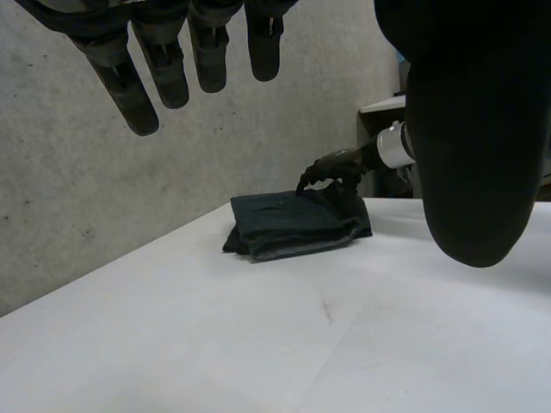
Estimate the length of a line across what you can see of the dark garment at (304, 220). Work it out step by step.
True size ~ 25.2 cm
Edges: (231, 232), (366, 211)
Apparent size = sqrt((366 - 231)**2 + (232 - 211)**2) = 137 px
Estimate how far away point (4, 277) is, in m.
0.56
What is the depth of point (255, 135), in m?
1.07
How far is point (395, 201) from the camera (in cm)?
73.1
